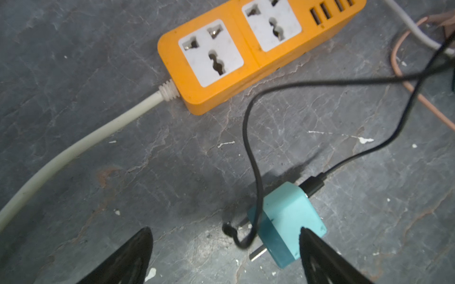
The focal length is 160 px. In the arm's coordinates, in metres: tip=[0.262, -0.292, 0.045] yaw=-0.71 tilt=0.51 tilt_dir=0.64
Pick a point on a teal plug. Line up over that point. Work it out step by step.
Teal plug: pixel (288, 221)
Where the gripper would land: (218, 209)
Error right in the image ≈ 0.047 m
Error up in the image ≈ 0.001 m
Image right, in the arm's axes = (cos(yaw), sin(yaw)) = (cos(-0.71), sin(-0.71)) = (0.758, -0.652)
Image up, in the arm's axes = (-sin(yaw), cos(yaw)) = (0.652, 0.758)
Move = error right × image right + error up × image up = 0.047 × (0.758, -0.652) + 0.001 × (0.652, 0.758) = (0.036, -0.030) m
Goal = tip + move = (0.262, -0.292) + (0.036, -0.030) = (0.298, -0.322) m
Distance to move = √(0.036² + (-0.030)²) = 0.047 m
Lined up to begin with (within 0.02 m)? 0.047 ≥ 0.02, so no
